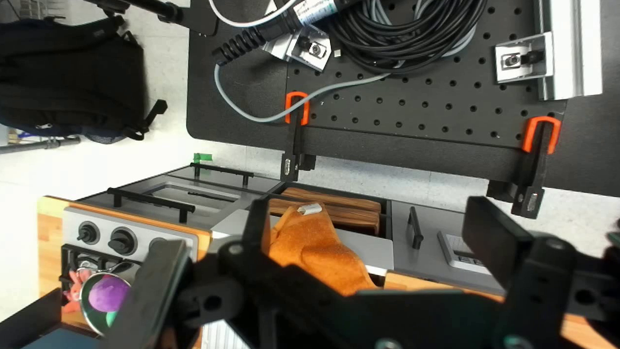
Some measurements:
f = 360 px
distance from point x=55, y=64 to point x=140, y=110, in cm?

29

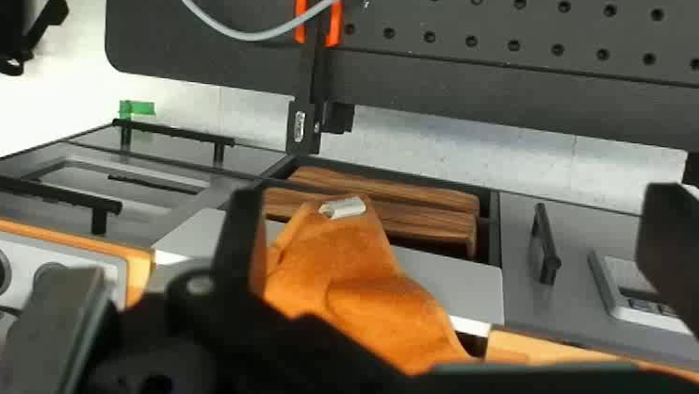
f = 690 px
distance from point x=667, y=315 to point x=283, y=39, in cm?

51

